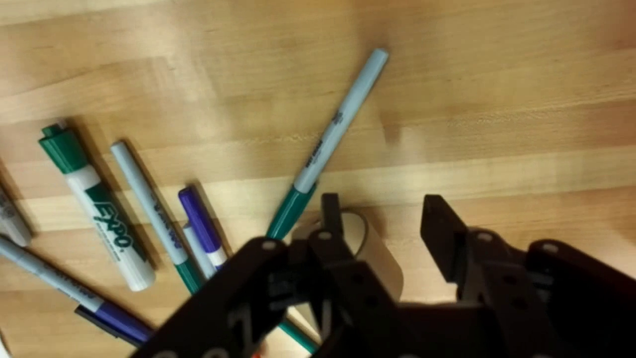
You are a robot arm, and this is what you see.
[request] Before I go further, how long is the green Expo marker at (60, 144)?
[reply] I'd put the green Expo marker at (60, 144) at 12.1 cm.
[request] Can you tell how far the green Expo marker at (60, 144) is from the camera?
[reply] 21.2 cm, roughly.
